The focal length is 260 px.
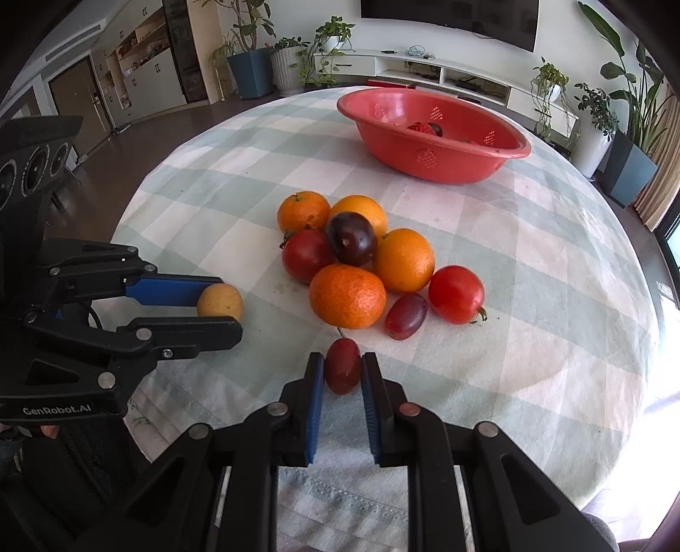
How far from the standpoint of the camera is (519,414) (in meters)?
0.108

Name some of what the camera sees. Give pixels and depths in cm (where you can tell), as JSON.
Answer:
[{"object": "dark plum", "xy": [352, 238], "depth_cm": 12.2}, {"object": "dark red grape-like fruit", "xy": [406, 316], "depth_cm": 13.1}, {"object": "red basin", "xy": [434, 136]}, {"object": "small red oblong fruit", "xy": [342, 370], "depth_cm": 11.6}]

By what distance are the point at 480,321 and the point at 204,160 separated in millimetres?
342

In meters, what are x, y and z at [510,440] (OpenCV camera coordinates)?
(0.051, 0.044, 0.057)

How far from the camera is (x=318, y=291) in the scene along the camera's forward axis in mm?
124

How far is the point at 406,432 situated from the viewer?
0.072 m

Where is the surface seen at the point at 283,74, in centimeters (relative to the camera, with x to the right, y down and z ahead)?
(-49.0, -187.8, 158.2)

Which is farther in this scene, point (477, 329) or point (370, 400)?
point (477, 329)

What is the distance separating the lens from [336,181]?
0.720ft

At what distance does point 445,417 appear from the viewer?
112 millimetres

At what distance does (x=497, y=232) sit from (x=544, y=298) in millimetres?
67

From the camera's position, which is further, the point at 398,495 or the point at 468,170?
the point at 468,170

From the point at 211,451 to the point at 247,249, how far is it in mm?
146

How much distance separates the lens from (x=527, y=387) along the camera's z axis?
116 mm

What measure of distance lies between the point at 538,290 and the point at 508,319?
1.69 inches

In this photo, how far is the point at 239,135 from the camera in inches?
11.67

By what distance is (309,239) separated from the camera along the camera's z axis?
0.148m

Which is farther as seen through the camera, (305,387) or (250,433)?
(305,387)
